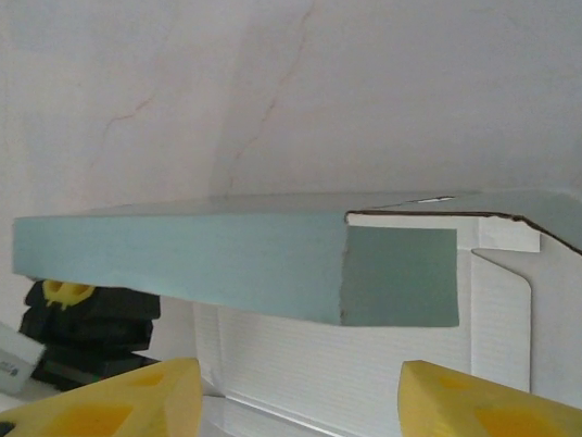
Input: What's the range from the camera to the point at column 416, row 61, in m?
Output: ~0.221 metres
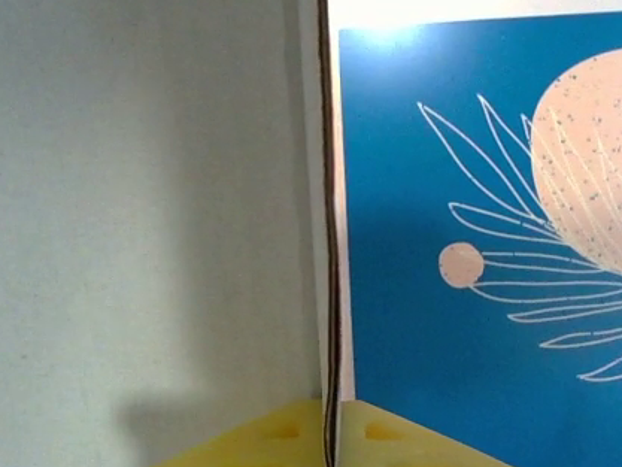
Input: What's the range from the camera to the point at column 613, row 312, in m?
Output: ~0.455 metres
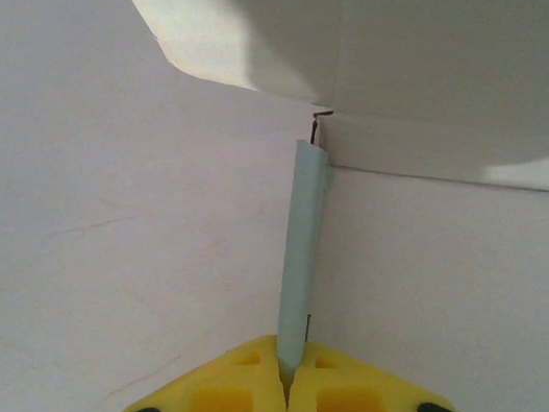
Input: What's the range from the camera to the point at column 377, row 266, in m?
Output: ~0.106 metres
